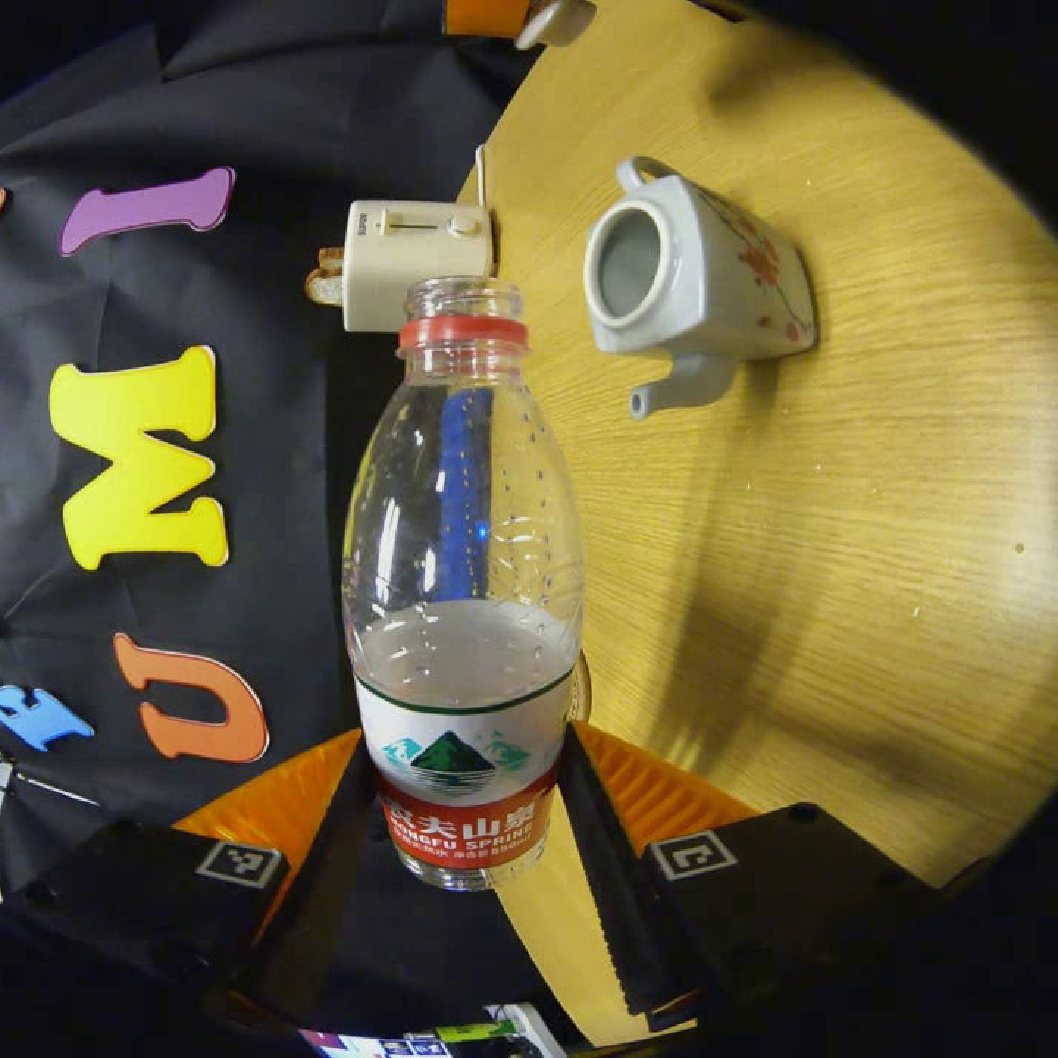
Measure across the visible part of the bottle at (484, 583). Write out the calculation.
Physical size: about 5.2 cm
Edges: (343, 583), (582, 583)
Size in pixels = 582 - 343 = 239 px
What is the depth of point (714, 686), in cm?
19.5
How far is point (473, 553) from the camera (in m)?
0.089
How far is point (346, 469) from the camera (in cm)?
58.5
